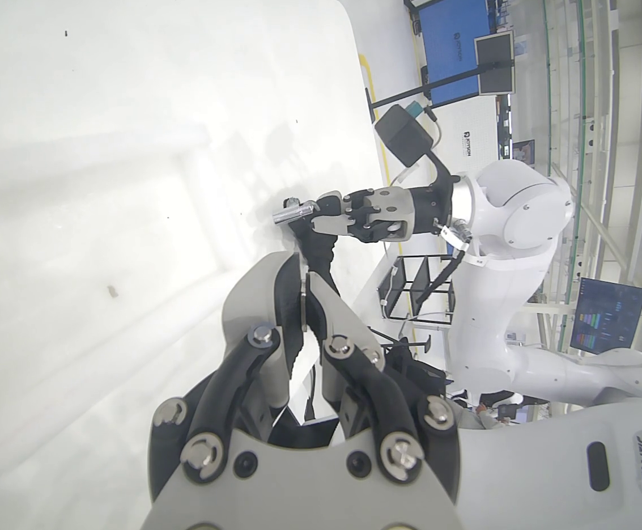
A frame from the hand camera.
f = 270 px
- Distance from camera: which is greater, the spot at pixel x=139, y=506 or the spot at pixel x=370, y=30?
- the spot at pixel x=370, y=30
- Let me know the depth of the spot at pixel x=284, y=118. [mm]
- 407 millimetres
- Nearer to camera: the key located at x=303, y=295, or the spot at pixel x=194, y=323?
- the key located at x=303, y=295
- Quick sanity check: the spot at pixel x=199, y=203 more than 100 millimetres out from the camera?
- yep
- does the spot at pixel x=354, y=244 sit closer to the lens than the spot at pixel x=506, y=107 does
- yep
